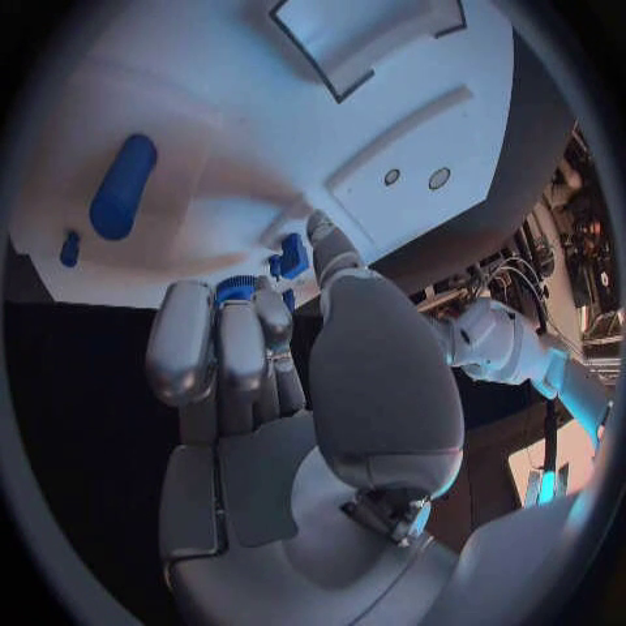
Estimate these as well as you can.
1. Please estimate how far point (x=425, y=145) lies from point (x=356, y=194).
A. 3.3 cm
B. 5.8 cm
B
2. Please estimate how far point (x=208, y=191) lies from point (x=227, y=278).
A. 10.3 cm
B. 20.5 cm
A
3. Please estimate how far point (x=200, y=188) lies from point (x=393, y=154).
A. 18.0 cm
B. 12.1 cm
B
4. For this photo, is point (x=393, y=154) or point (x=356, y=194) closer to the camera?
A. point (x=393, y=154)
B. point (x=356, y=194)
A
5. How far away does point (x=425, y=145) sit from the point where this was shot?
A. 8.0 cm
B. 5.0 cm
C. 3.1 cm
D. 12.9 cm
A
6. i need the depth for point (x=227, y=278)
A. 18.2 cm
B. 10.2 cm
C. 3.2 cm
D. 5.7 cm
A
